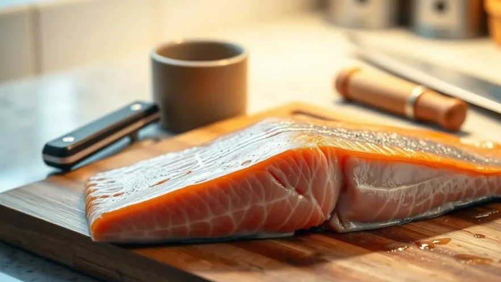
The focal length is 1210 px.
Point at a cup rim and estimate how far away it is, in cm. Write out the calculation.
Location: (196, 62)
Edges: (150, 53), (246, 53)
Apparent span = 246 - 150 = 96 px
Physical span: about 8.5 cm
Distance from the camera = focal length * physical span / apparent span = 1210 * 8.5 / 96 = 107.1 cm
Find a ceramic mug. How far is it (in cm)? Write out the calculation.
Location: (198, 82)
Edges: (153, 95), (246, 69)
Apparent span = sqrt((246 - 153)^2 + (95 - 69)^2) = 97 px
Physical span: about 8.6 cm
Distance from the camera = focal length * physical span / apparent span = 1210 * 8.6 / 97 = 107.3 cm
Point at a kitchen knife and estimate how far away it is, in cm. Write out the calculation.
Location: (99, 135)
Edges: (44, 160), (156, 106)
Apparent span = sqrt((156 - 44)^2 + (160 - 106)^2) = 124 px
Physical span: about 10.3 cm
Distance from the camera = focal length * physical span / apparent span = 1210 * 10.3 / 124 = 100.5 cm
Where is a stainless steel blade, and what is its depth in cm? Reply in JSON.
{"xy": [453, 82], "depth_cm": 117.8}
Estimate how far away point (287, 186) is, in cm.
85.8
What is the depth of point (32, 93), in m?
1.188
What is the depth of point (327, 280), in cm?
81.1
